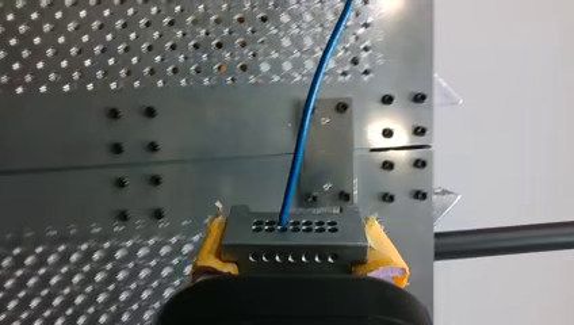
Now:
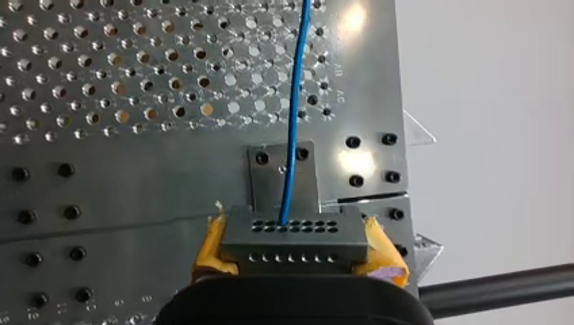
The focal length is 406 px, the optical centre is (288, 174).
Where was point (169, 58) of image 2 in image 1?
[237, 22]
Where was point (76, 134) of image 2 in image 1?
[159, 83]
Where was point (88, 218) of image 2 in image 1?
[165, 152]
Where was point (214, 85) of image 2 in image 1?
[272, 46]
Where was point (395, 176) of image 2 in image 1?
[422, 130]
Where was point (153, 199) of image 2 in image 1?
[218, 140]
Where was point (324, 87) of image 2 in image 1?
[366, 50]
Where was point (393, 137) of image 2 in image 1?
[423, 96]
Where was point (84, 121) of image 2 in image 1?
[165, 72]
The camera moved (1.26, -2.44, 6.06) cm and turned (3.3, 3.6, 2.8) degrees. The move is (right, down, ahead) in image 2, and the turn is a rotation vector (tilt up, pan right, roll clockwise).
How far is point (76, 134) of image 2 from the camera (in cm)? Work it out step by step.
Same point in image 1: (159, 83)
Lens distortion: small
With the camera's turn undone = (159, 83) rotated by (-3.3, -3.6, -2.8) degrees = (128, 113)
Shift in x = 128 - 76 = 52 px
Pixels from centre = 128 - 288 = -160 px
Depth = (focal length · move right - pixels from centre · move ahead) / shift = (406 · 1.26 - (-160) · 6.06) / 52 = (511.56 - (-969.6)) / 52 = 1481.16 / 52 = 28.5 cm
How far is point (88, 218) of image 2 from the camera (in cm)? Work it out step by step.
Same point in image 1: (165, 152)
Lens distortion: small
With the camera's turn undone = (165, 152) rotated by (-3.3, -3.6, -2.8) degrees = (136, 182)
Shift in x = 136 - 88 = 48 px
Pixels from centre = 136 - 288 = -152 px
Depth = (focal length · move right - pixels from centre · move ahead) / shift = (406 · 1.26 - (-152) · 6.06) / 48 = (511.56 - (-921.12)) / 48 = 1432.68 / 48 = 29.8 cm
